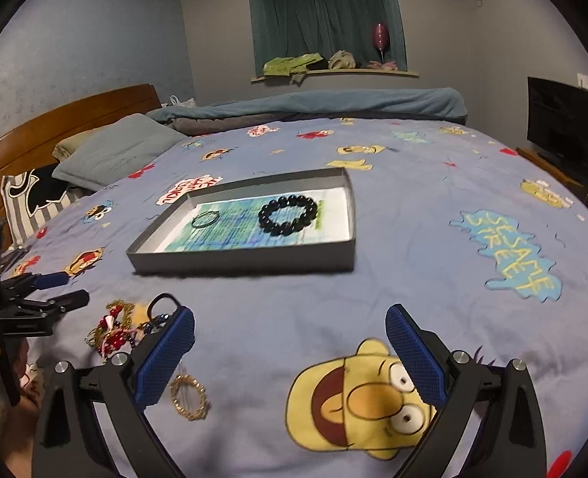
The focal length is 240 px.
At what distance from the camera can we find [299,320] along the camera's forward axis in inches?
6.94

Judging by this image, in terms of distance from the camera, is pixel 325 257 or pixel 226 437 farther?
pixel 325 257

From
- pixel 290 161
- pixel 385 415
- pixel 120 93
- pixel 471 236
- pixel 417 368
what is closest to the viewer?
pixel 417 368

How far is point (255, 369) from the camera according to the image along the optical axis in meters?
0.15

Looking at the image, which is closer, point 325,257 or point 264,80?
point 325,257

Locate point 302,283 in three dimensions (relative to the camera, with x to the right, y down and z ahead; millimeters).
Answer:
(8, 40, 212)

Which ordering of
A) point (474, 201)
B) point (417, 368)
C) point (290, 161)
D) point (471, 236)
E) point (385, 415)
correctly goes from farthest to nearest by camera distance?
point (290, 161) → point (474, 201) → point (471, 236) → point (385, 415) → point (417, 368)

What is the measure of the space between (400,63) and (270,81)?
129.1 cm

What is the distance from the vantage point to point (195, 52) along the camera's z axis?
1.77m

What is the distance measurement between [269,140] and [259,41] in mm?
1834

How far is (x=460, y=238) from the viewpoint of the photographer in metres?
0.23

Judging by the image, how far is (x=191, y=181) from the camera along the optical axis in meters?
0.54

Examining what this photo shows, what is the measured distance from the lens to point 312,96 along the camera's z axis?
1072mm

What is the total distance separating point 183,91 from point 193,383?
2535mm

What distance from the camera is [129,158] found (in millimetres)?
788

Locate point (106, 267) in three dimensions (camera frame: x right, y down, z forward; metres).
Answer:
(-0.301, 0.044, 0.293)

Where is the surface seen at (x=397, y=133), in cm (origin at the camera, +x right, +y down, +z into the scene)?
(35.0, -35.6, 69.3)

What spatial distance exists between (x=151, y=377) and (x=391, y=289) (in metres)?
0.19

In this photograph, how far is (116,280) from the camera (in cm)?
26.3

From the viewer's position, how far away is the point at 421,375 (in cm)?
6.8

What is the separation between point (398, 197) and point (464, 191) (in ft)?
0.41

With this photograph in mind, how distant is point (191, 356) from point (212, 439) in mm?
74

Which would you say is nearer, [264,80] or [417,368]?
[417,368]
